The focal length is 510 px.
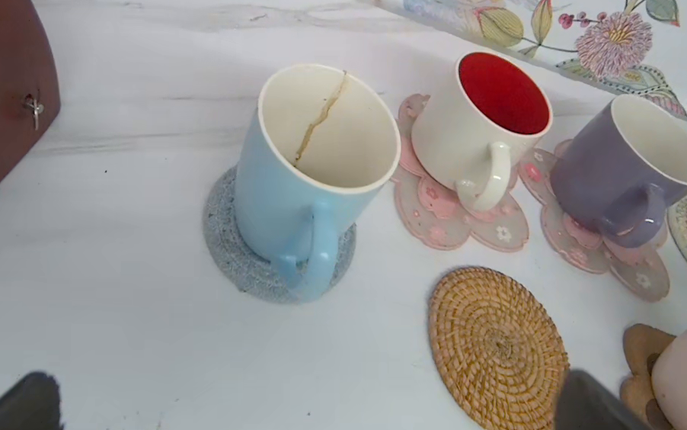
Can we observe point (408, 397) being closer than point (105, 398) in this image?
No

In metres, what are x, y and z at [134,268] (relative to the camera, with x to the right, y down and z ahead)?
(-0.126, 0.028, 0.311)

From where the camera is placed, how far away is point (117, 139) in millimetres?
345

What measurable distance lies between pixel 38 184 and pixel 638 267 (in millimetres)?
477

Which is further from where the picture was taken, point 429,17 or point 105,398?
point 429,17

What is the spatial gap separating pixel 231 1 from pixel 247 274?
0.256 metres

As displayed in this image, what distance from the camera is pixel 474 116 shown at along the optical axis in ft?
1.226

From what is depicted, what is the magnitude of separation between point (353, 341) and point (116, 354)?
140mm

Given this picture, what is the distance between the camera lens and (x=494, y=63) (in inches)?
16.43

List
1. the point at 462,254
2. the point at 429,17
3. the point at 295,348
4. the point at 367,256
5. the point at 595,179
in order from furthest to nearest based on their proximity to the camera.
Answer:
the point at 429,17 > the point at 595,179 > the point at 462,254 > the point at 367,256 > the point at 295,348

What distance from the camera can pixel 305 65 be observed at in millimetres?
288

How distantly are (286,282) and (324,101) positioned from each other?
10.8 centimetres

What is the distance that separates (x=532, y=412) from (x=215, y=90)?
0.306 metres

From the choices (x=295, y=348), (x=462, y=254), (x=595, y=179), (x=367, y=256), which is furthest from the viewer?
(x=595, y=179)

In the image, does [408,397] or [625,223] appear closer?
[408,397]

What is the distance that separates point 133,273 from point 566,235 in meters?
0.350

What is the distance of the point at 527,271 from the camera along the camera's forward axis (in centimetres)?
43.0

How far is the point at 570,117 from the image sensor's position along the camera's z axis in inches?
22.14

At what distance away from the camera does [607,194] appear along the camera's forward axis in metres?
0.440

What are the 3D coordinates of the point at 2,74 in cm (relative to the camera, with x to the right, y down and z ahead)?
(-18.6, -7.1, 26.0)

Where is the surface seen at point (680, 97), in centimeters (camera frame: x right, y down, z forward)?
(44.0, -14.8, 68.9)

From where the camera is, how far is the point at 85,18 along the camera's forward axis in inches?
15.04

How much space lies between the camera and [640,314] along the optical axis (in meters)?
0.453
